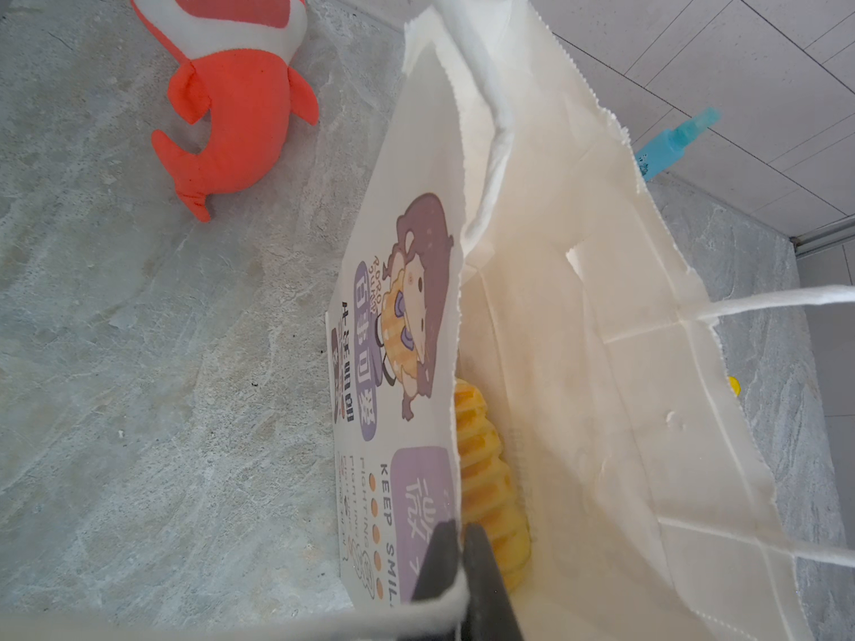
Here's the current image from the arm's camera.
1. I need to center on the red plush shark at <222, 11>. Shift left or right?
left
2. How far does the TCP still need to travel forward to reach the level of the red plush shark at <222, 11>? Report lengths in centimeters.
29.0
